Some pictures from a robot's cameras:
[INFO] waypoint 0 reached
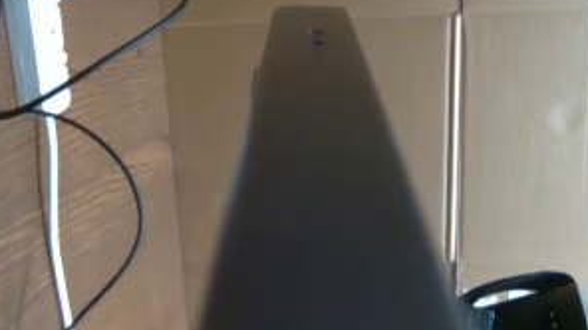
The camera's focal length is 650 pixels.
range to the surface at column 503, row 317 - 23.8 cm
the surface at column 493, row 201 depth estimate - 101.8 cm
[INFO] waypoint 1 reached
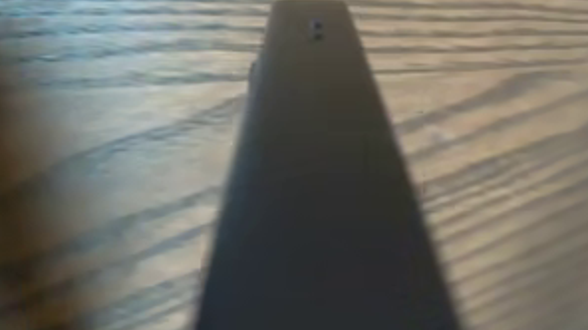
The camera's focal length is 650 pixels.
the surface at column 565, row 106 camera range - 23.8 cm
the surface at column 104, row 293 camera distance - 14.8 cm
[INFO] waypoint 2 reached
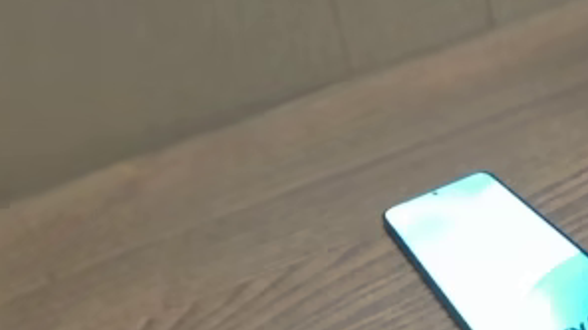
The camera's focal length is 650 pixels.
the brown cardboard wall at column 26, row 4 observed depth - 57.1 cm
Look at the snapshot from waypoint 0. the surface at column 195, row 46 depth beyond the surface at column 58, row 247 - 39.7 cm
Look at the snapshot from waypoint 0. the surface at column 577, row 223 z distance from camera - 101.5 cm
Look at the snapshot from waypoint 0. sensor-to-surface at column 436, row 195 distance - 102.4 cm
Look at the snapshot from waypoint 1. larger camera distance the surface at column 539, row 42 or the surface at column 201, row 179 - the surface at column 539, row 42
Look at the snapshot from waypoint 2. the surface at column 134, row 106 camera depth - 62.8 cm
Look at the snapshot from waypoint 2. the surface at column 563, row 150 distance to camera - 43.4 cm
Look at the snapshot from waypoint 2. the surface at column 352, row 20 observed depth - 62.5 cm
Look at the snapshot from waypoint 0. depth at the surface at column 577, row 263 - 102.9 cm
